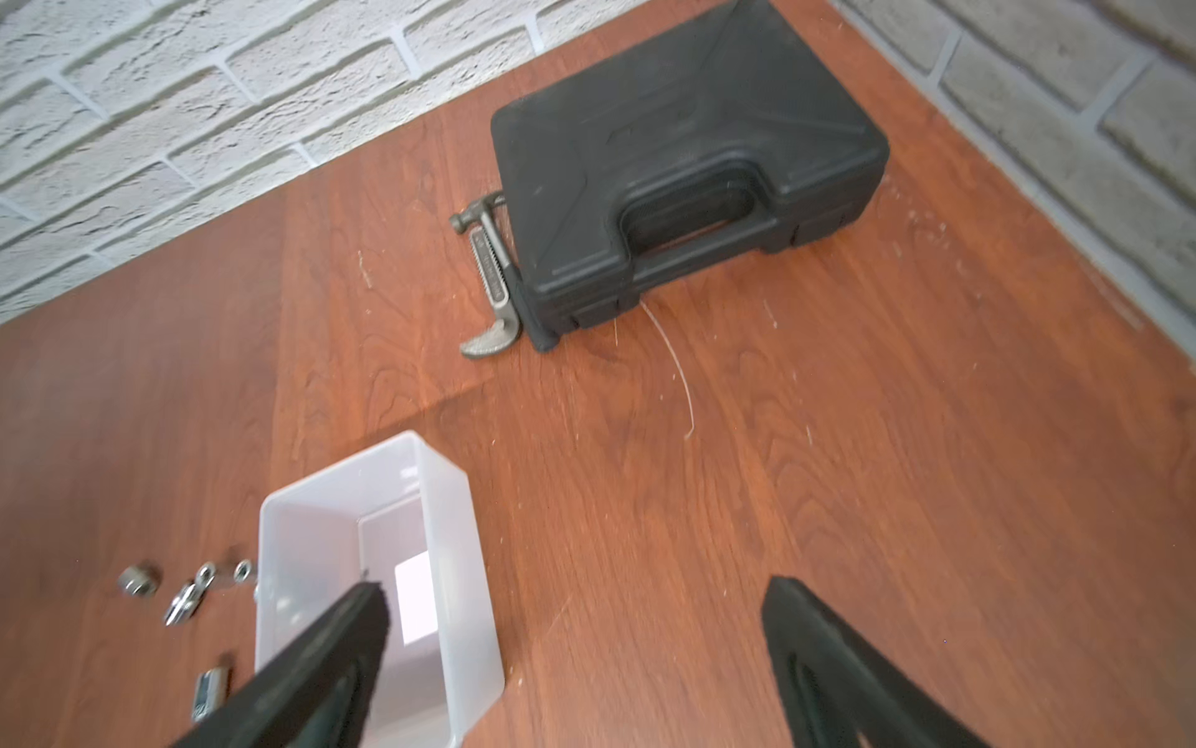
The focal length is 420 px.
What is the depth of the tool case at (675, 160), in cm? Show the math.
Real span ≈ 23.5 cm
Edge pixels: (511, 227), (846, 91)
Span in pixels = √((846 − 511)² + (227 − 91)²) = 362 px
Depth = focal length × real span / span in pixels = 420 × 23.5 / 362 = 27.3 cm
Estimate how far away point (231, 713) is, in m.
0.060
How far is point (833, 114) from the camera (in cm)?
26.8
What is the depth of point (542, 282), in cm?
26.5
